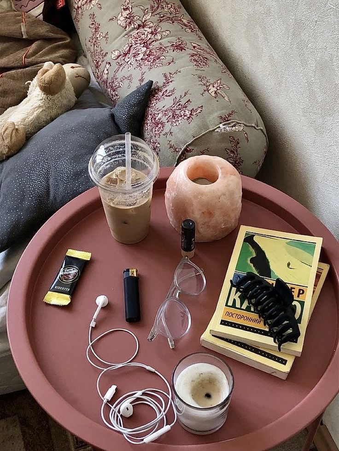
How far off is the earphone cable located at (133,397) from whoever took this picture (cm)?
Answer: 84.5
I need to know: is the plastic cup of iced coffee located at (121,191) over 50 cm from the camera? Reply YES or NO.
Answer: YES
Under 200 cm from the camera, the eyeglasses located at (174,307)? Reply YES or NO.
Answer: YES
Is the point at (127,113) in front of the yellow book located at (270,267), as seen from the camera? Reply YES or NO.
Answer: NO
